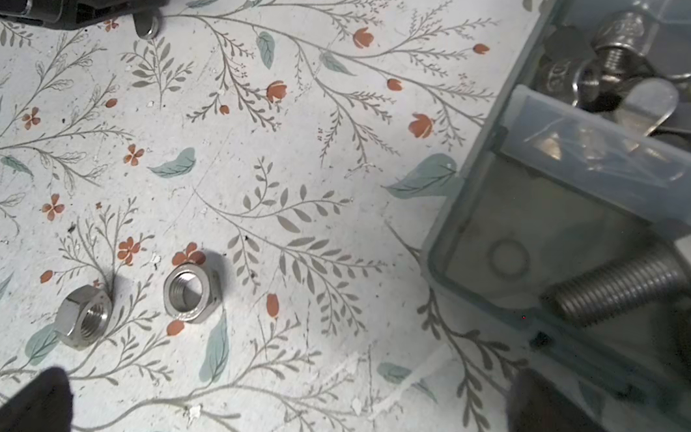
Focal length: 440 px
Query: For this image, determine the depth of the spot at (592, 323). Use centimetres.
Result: 18.2 centimetres.
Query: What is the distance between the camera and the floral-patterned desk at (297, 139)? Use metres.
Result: 0.221 metres.
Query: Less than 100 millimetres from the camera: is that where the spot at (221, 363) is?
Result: No.
